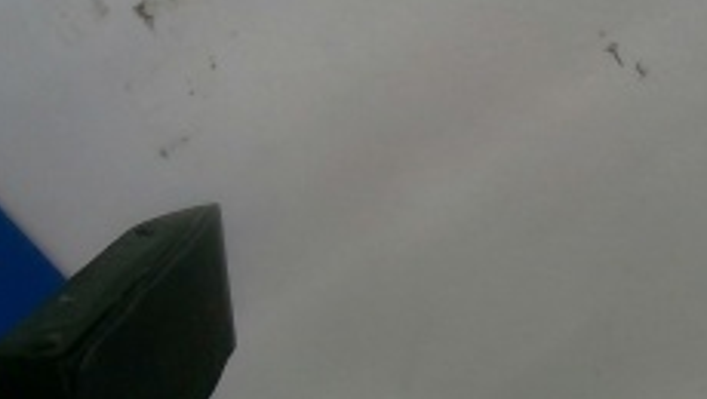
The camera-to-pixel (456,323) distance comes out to 8.6 in.
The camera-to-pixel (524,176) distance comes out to 8.2 in.
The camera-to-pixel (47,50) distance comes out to 8.4 in.
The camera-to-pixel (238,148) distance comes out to 8.4 in.
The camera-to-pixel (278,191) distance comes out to 8.5 in.
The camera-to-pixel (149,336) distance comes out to 3.1 in.
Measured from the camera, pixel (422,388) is 8.8 in away.
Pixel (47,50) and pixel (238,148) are 2.5 in apart.
